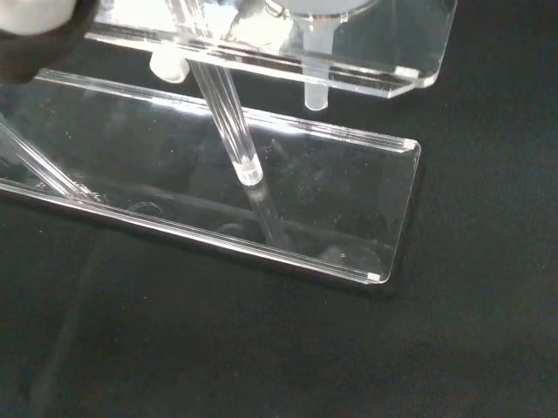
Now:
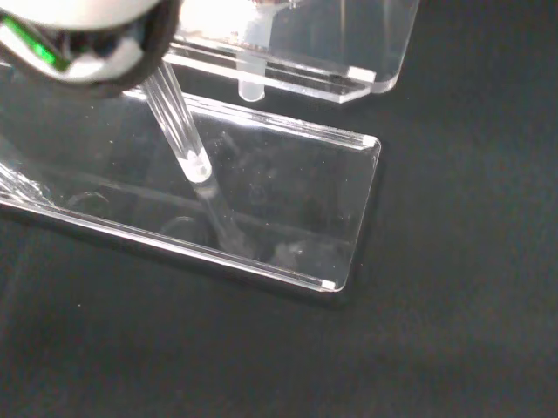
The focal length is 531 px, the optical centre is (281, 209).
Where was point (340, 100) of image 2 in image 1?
[388, 96]
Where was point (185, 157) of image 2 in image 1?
[239, 161]
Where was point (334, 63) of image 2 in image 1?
[383, 63]
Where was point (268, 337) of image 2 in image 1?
[318, 326]
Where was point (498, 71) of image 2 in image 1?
[531, 77]
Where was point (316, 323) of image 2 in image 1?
[362, 313]
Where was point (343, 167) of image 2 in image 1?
[385, 169]
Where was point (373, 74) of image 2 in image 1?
[417, 71]
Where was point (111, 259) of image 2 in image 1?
[173, 256]
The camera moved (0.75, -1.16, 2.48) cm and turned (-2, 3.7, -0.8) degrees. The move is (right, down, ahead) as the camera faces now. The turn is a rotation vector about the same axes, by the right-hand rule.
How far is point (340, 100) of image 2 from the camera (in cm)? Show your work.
Match in image 1: (388, 96)
Lens distortion: small
Without the rotation = (388, 96) rotated by (2, -3.7, 0.8) degrees = (355, 79)
Disparity in y = 79 - 100 = -21 px
Pixels from centre = 79 - 209 = -130 px
Depth = (focal length * move down - pixels from centre * move ahead) / disparity = (531 * (-1.16) - (-130) * 2.48) / (-21) = (-615.96 - (-322.4)) / (-21) = -293.56 / (-21) = 14.0 cm
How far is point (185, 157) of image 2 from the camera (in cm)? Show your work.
Match in image 1: (239, 161)
Lens distortion: small
Without the rotation = (239, 161) rotated by (2, -3.7, 0.8) degrees = (205, 141)
Disparity in x = 205 - 185 = 20 px
Pixels from centre = 205 - 281 = -76 px
Depth = (focal length * move right - pixels from centre * move ahead) / disparity = (531 * 0.75 - (-76) * 2.48) / 20 = (398.25 - (-188.48)) / 20 = 586.73 / 20 = 29.3 cm
